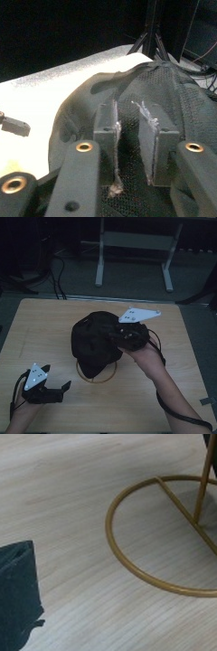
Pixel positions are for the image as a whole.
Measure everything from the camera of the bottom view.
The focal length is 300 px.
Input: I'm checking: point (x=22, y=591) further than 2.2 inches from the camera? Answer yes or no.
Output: Yes.
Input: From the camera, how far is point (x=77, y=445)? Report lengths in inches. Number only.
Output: 14.7
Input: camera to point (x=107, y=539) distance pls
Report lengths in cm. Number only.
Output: 25.3
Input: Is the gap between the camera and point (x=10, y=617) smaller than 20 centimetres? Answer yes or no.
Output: Yes.
